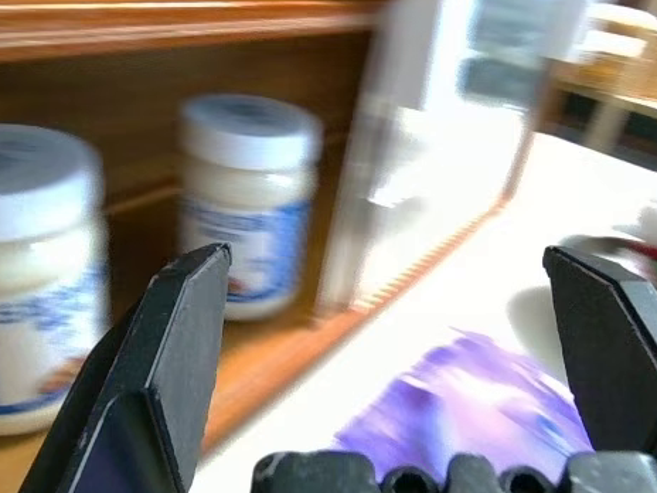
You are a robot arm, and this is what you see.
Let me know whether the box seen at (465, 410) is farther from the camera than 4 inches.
yes
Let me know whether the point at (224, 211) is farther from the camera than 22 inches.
no
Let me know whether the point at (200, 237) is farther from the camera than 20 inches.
no
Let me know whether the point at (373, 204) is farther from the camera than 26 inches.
no
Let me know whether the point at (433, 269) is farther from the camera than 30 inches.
no
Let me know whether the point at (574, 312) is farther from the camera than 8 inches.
no
